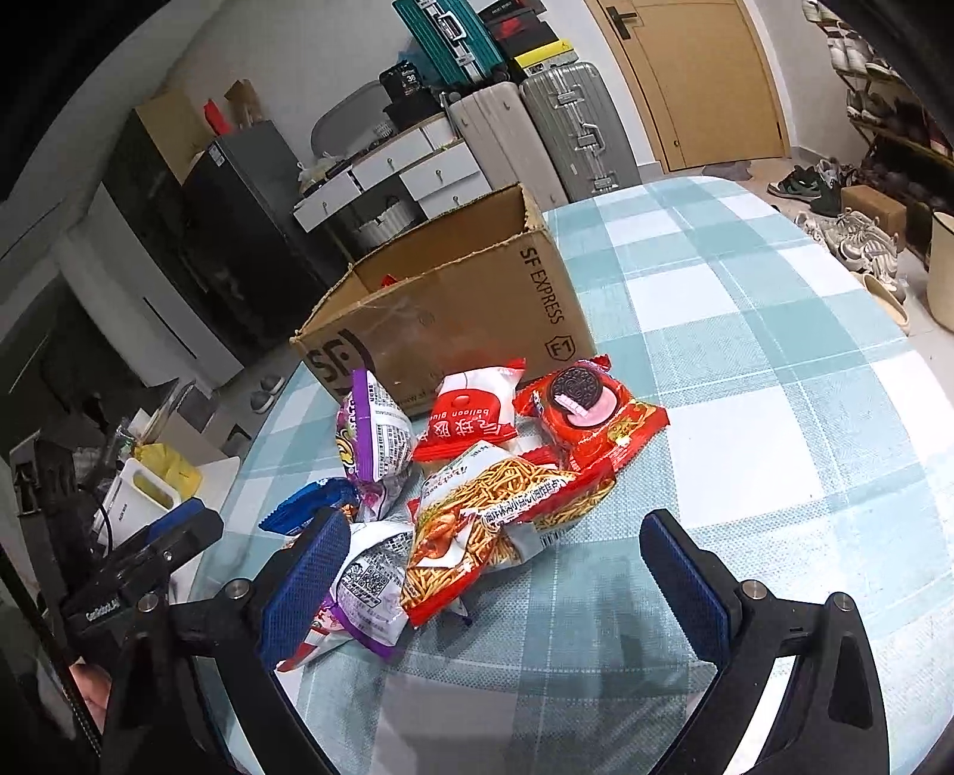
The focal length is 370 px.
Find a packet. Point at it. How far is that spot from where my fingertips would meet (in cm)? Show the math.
Where the fingertips would meet: pixel (497, 512), depth ≈ 12.9 cm
Packet: pixel (588, 410), depth ≈ 19.5 cm
Forward = object depth - fingertip depth = 19.5 - 12.9 = 6.6 cm
Right of the fingertips ≈ 5.0 cm
Down from the fingertips ≈ -3.7 cm
Distance = sqrt(forward^2 + right^2 + down^2) = sqrt(6.6^2 + 5.0^2 + (-3.7)^2) = 9.1 cm
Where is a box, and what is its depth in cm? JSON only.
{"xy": [482, 291], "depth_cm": 21.1}
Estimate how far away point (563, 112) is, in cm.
121.7
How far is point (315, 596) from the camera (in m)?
0.077
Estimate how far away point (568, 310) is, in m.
0.220
